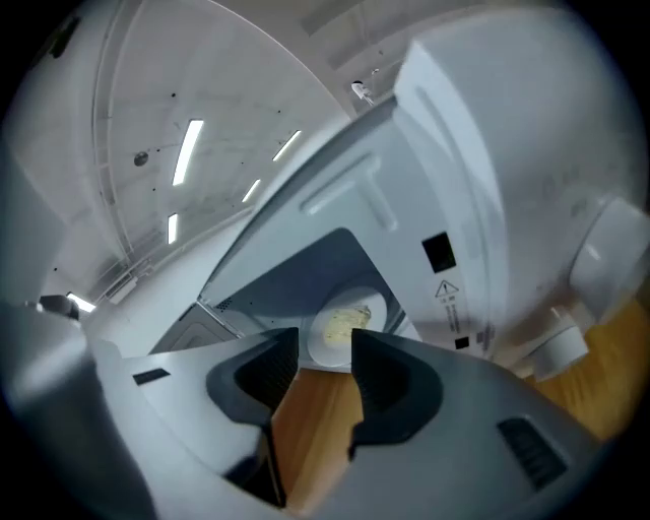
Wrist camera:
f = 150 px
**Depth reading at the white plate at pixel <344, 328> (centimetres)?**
24

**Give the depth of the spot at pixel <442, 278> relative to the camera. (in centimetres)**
7

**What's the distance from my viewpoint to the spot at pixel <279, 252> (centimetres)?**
9

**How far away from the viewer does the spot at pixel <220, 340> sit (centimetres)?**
22

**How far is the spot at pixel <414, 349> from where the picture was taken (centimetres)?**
6

